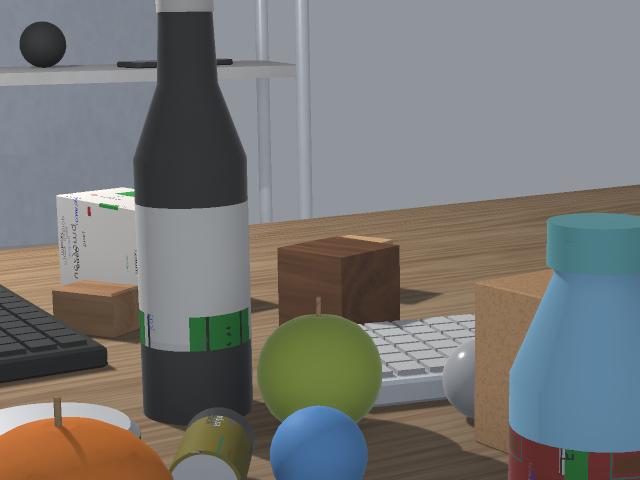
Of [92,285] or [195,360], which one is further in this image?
[92,285]

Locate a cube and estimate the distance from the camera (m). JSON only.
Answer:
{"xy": [340, 279], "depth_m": 0.830}

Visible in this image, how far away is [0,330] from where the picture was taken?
2.700 ft

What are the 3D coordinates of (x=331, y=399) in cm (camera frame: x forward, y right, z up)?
(63.6, 0.6, -7.8)

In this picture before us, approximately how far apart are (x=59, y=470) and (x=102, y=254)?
0.558m

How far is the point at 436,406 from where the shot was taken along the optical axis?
706 mm

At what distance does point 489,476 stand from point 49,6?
15.486 feet

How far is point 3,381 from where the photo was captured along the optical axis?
0.764 metres

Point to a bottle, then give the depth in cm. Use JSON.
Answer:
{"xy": [192, 230], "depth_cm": 66.2}

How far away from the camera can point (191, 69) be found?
66.3 centimetres

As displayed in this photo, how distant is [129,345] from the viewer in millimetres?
848

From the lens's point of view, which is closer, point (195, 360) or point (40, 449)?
point (40, 449)

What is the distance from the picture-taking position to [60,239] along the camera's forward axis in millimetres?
1009

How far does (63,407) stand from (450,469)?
182 mm

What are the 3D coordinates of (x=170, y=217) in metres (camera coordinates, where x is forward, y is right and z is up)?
(0.662, -0.076, 0.012)

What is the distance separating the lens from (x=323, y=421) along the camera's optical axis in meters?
0.553

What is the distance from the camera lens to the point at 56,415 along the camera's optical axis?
1.433ft

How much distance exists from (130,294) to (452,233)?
46.1 cm

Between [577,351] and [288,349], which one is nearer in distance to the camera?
[577,351]
